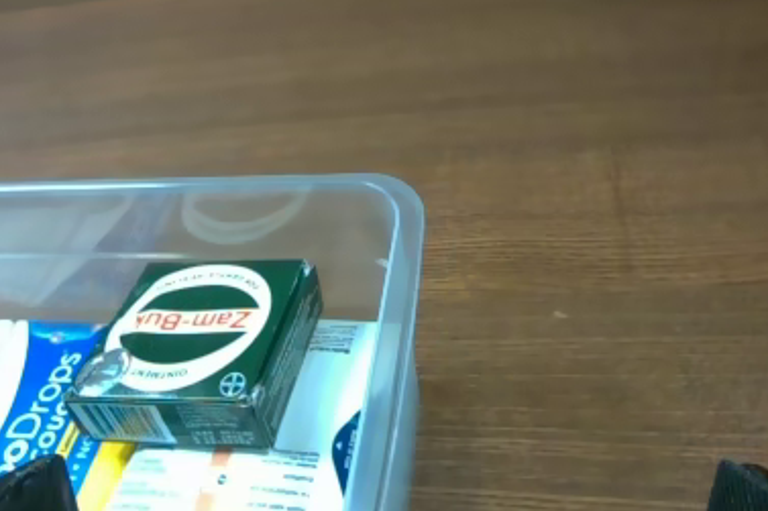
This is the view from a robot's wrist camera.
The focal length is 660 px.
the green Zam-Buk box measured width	65 mm
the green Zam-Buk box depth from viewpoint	197 mm
